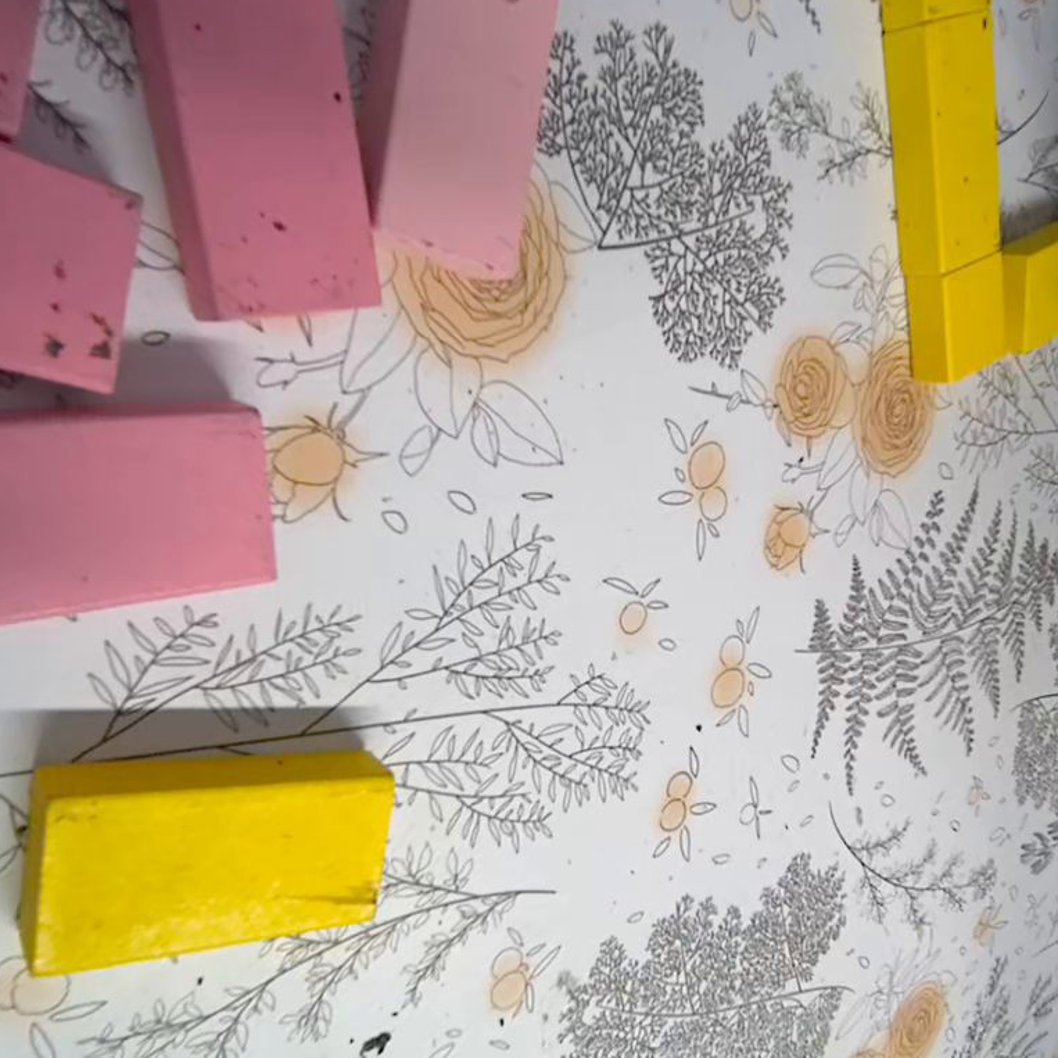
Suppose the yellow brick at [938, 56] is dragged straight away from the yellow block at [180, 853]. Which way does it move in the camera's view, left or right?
right

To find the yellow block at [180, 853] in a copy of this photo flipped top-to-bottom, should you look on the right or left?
left

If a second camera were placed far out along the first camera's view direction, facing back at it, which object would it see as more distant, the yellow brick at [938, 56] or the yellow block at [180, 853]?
the yellow block

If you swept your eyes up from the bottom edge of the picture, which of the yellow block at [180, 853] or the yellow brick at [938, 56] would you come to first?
the yellow block

